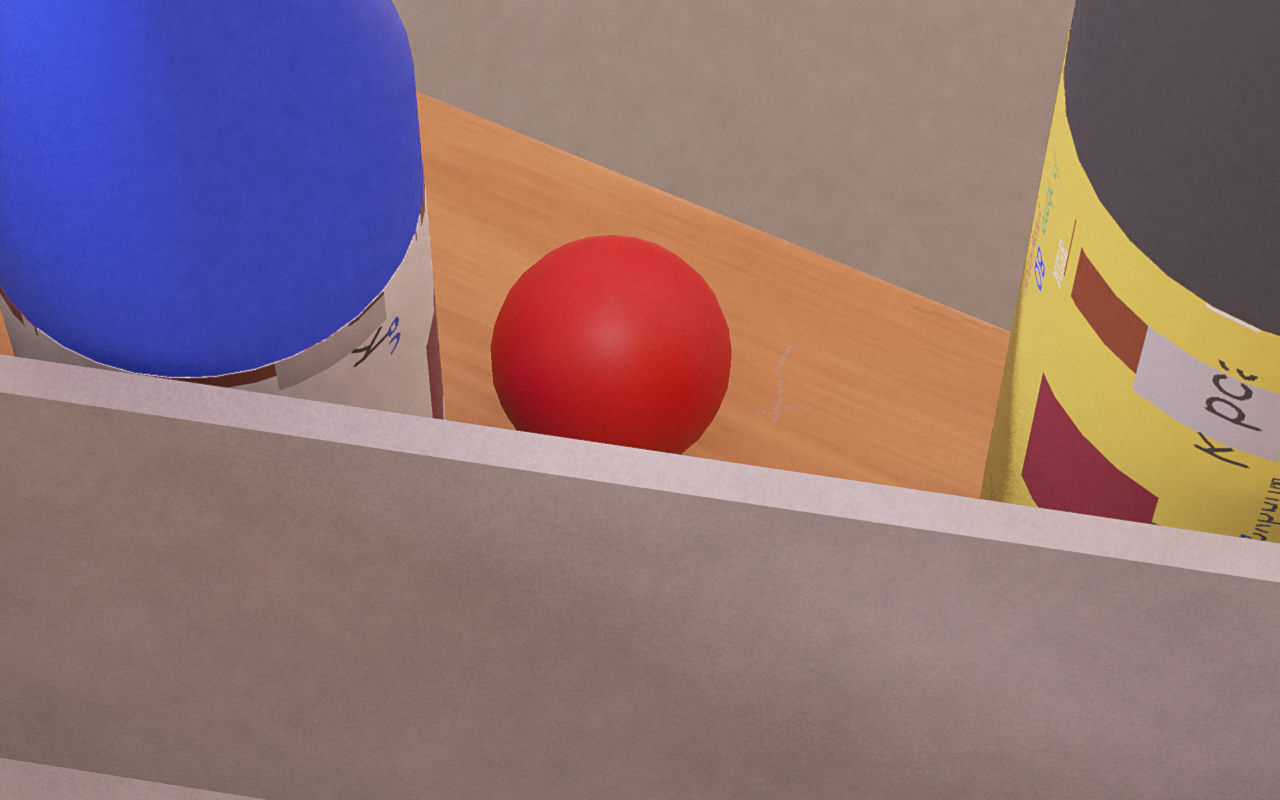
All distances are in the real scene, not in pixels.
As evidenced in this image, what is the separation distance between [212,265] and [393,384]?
0.174 ft

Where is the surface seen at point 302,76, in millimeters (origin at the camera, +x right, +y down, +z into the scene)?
(-41, -39, 394)

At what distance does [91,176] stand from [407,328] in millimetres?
64

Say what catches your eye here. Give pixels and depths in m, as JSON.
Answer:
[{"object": "ball", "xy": [612, 347], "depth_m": 0.517}]

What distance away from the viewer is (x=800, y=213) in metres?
1.066

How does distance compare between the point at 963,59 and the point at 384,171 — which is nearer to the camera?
the point at 384,171

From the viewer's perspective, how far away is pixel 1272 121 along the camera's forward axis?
0.356m

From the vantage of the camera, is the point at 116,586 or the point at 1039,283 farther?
the point at 116,586

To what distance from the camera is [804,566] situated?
16.49 inches

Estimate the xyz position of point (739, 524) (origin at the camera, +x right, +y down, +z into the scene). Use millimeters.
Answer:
(13, 16, 412)

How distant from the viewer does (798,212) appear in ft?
3.497

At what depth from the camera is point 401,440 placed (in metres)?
0.412

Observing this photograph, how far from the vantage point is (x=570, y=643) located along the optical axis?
44.9 cm

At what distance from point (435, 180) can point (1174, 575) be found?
21.1 cm

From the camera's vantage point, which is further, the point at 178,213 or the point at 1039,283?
the point at 1039,283

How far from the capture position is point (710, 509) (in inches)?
16.16

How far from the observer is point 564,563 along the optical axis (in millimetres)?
429

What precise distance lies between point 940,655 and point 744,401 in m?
0.129
